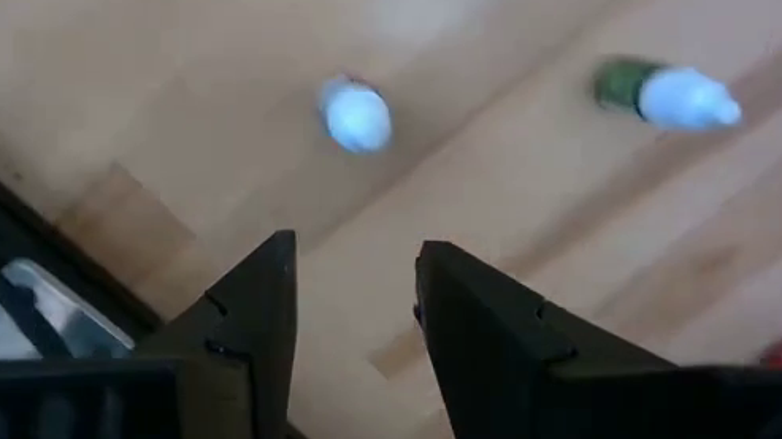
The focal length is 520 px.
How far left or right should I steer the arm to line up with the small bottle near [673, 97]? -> 9.5 centimeters to the right
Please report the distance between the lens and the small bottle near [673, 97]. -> 15.0 centimeters
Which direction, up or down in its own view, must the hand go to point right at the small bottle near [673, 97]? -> up
